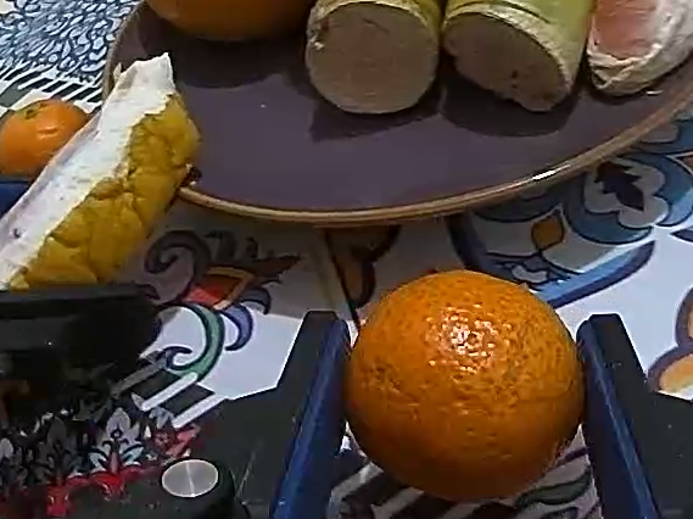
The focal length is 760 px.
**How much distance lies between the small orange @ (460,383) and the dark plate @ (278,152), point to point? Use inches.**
roughly 4.2 inches

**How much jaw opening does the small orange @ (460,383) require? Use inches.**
roughly 1.3 inches

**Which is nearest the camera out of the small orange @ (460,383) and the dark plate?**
the small orange

